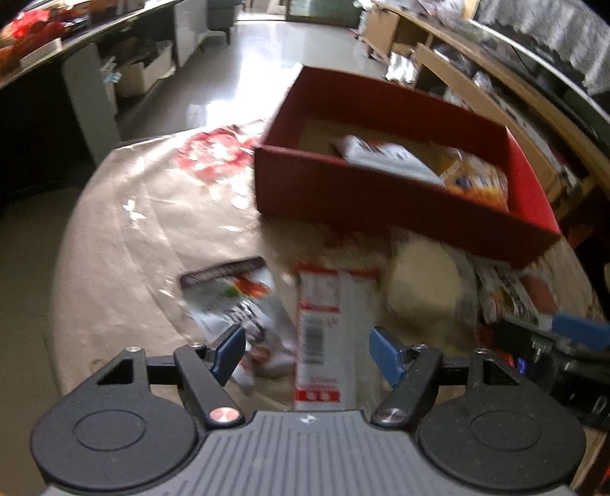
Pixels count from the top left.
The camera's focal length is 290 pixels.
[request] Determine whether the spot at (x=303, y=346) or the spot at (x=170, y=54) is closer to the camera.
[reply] spot at (x=303, y=346)
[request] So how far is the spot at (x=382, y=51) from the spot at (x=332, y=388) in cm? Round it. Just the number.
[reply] 145
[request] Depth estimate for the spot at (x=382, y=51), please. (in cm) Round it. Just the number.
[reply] 105
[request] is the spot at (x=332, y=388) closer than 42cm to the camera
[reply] yes
